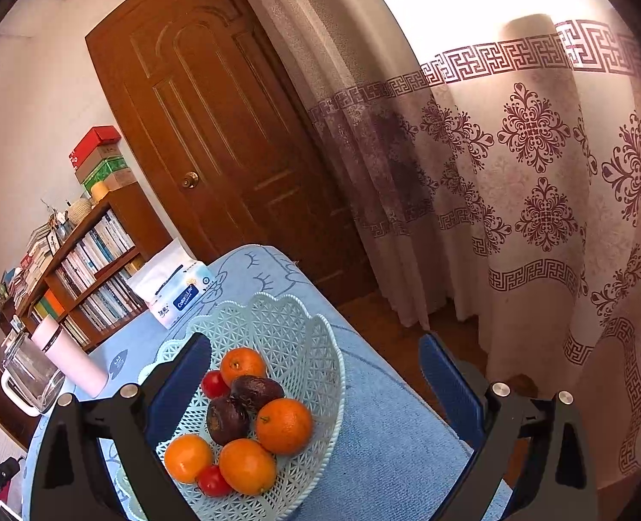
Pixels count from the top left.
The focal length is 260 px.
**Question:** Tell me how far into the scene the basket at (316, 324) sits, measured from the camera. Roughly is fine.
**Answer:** About 7 in

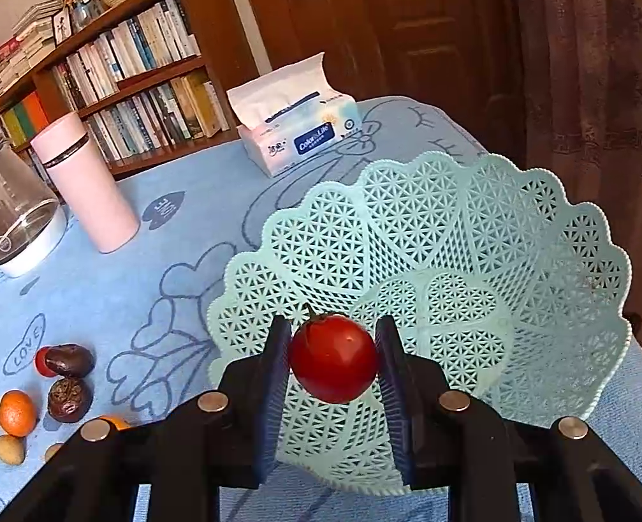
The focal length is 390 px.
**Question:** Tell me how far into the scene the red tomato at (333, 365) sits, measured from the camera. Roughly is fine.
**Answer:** About 4 in

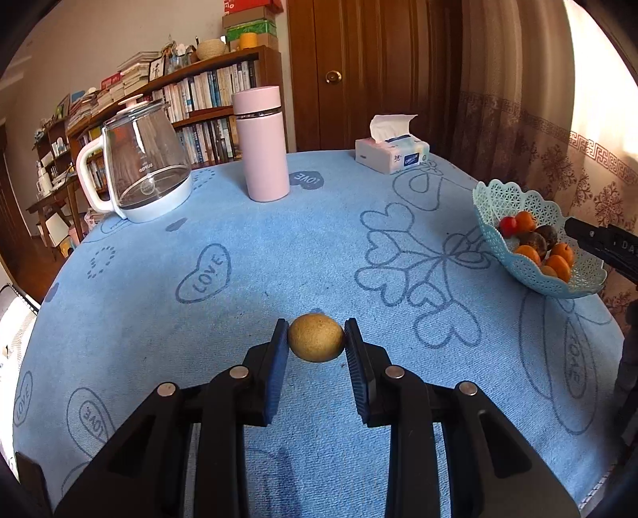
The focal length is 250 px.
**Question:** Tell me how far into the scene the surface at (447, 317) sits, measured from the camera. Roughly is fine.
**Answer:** About 7 in

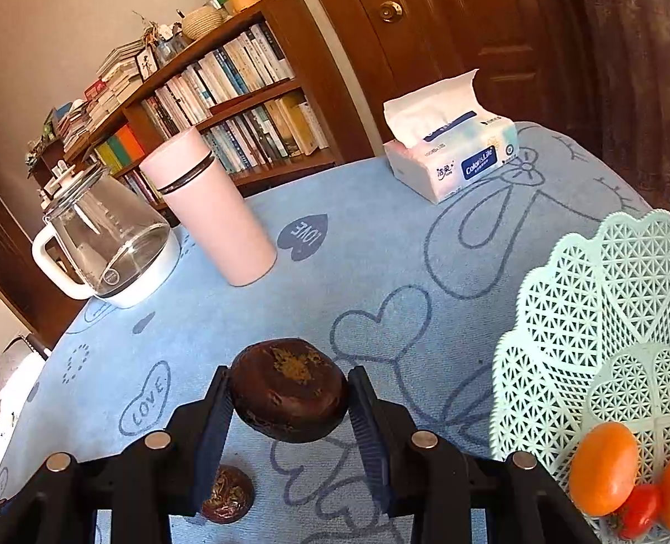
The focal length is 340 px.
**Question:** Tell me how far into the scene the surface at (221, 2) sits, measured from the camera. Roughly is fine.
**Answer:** About 32 in

